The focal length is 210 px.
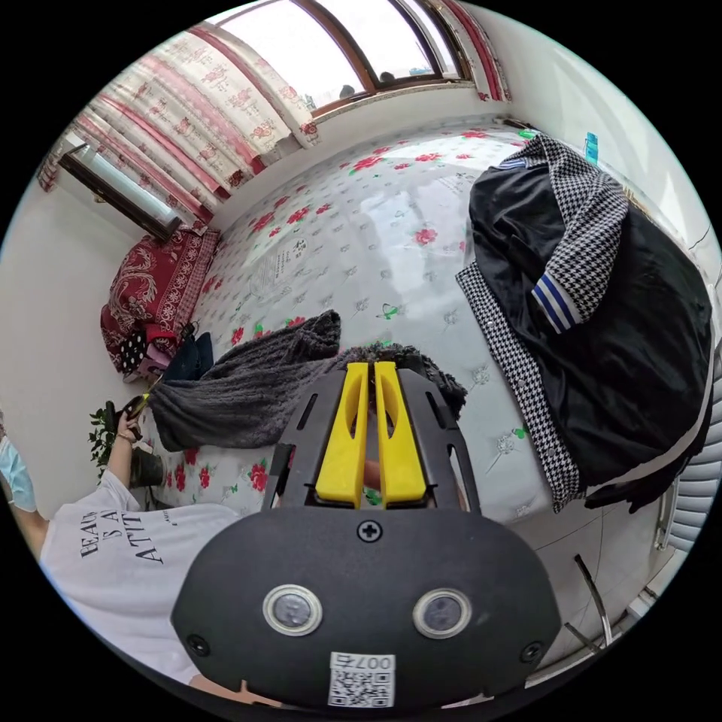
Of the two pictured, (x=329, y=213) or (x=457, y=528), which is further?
(x=329, y=213)

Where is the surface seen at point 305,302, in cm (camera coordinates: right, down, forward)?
(-20.4, -23.7, 71.2)

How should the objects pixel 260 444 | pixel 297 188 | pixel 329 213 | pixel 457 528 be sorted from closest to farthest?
pixel 457 528 → pixel 260 444 → pixel 329 213 → pixel 297 188

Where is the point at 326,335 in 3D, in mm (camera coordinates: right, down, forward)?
(-105, -98, 587)

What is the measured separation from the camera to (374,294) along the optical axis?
60.0 cm

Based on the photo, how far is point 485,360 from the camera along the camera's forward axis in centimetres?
42.3

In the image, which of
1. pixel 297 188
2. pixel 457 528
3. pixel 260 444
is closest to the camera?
pixel 457 528

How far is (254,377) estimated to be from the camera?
581mm

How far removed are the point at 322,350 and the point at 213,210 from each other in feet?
6.263

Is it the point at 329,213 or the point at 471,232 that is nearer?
the point at 471,232

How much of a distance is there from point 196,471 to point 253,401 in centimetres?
58.0

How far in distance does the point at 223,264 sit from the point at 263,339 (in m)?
1.092

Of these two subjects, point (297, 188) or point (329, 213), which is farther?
point (297, 188)

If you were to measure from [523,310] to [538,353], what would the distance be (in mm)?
105

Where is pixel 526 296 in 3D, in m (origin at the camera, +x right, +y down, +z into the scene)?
(0.357, -0.160, 0.366)

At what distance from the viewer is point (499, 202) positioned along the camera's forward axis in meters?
0.368

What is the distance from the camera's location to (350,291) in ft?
2.110

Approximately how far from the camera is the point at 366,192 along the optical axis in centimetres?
83.6

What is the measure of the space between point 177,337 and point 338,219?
1.270m

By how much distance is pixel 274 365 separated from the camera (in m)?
0.639

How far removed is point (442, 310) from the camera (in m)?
0.500

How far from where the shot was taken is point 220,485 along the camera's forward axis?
2.063 ft

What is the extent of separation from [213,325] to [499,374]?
1.290m
